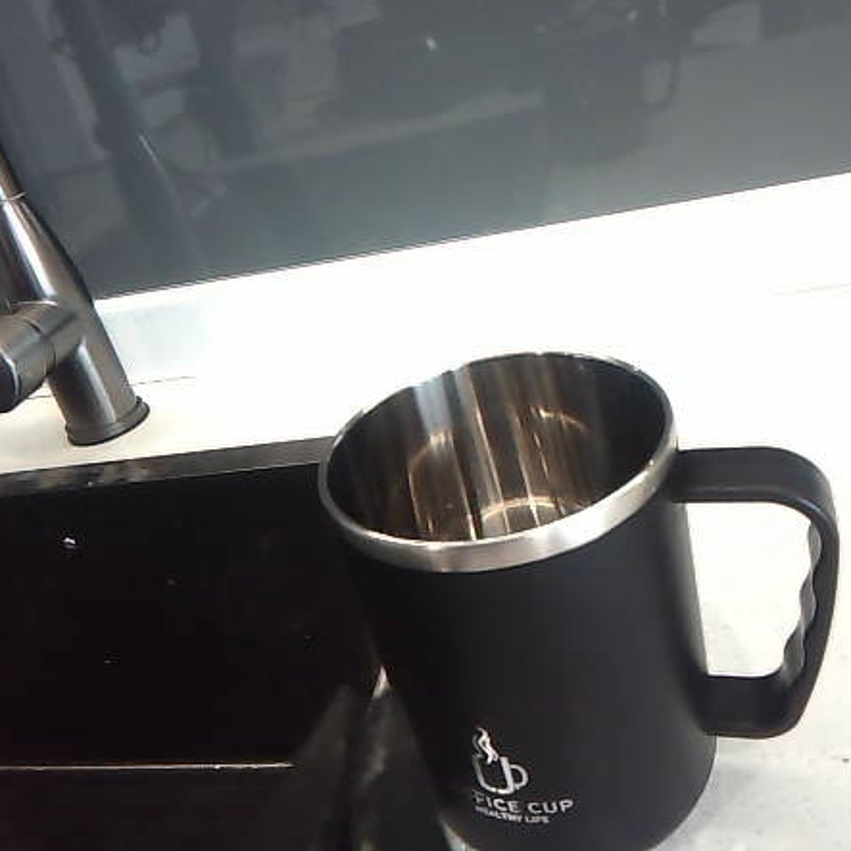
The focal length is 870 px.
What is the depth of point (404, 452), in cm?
23.4
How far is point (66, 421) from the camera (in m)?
0.511
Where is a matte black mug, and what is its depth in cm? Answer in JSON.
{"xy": [508, 496], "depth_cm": 25.0}
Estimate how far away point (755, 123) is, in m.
0.457
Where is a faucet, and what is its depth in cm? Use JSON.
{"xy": [47, 337], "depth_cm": 46.9}
